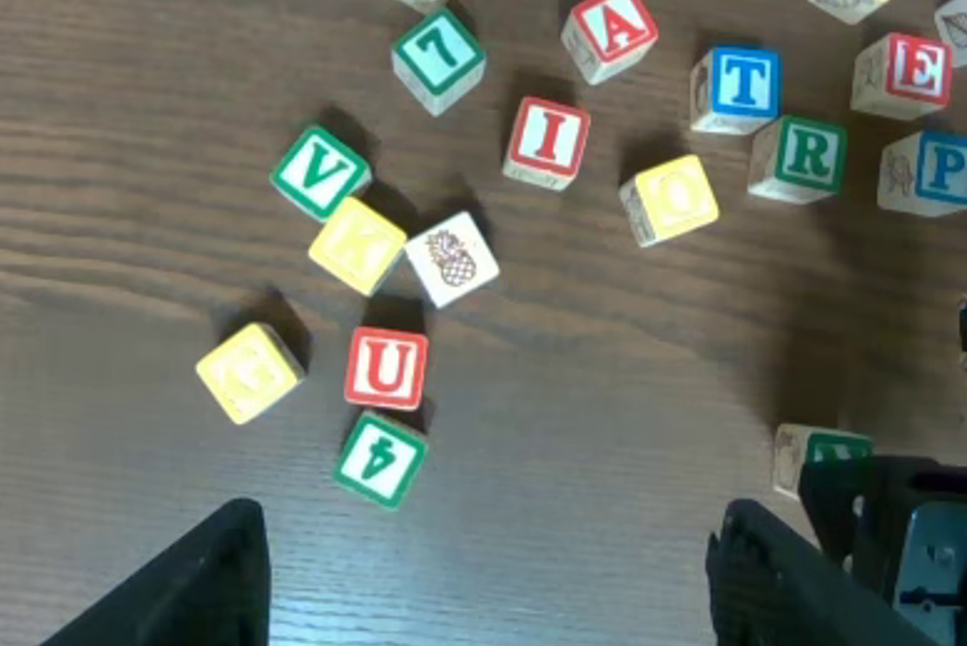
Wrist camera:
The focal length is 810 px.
If the camera were centred on the K-sided block at (908, 63) and should pan to centre the yellow-faced cube at (247, 370), which pan direction would be an error, left or right?
right

If the photo is revealed on screen with an upward wipe, which of the K-sided block at (908, 63) or the yellow block at (360, 243) shows up first?
the yellow block

Which direction, right or left in the image, do you nudge the yellow-faced cube at (247, 370) to move it farther from the K-sided block at (908, 63)?
left

Suppose the image is mirrored top-to-bottom; is the K-sided block at (908, 63) then positioned lower in it than the yellow block at (360, 243)?
yes

